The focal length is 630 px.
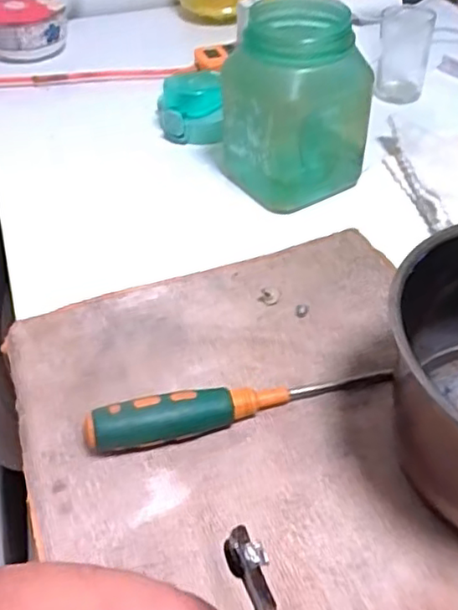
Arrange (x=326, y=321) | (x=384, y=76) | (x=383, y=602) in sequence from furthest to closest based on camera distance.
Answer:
1. (x=384, y=76)
2. (x=326, y=321)
3. (x=383, y=602)

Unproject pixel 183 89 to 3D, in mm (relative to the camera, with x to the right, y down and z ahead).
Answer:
(-45, -217, 625)

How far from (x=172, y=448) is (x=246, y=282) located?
155 millimetres

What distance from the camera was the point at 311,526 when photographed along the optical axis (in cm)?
34.0

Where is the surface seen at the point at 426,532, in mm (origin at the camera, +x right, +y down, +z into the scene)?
(107, 123, 338)

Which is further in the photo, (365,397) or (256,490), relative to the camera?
(365,397)

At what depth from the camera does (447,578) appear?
1.046ft

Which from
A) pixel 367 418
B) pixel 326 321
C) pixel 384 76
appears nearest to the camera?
pixel 367 418

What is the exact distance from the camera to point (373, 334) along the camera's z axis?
1.440 feet

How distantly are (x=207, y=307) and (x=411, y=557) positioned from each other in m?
0.217

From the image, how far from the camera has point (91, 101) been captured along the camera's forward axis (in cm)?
76.6

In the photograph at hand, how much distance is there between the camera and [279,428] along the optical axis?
0.384m

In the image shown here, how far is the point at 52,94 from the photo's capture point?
0.748 metres

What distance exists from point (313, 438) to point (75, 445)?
5.64 inches

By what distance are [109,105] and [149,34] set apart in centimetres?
24.3

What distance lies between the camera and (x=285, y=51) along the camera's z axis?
18.42 inches

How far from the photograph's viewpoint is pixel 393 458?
36.9cm

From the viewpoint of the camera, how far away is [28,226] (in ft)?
2.978

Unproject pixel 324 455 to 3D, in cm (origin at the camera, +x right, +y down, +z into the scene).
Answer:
(5.6, 8.9, 36.9)

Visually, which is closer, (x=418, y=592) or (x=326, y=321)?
(x=418, y=592)

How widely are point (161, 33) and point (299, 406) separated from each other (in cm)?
75.1

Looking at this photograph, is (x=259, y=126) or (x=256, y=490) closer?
(x=256, y=490)

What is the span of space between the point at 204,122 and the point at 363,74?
0.178 m
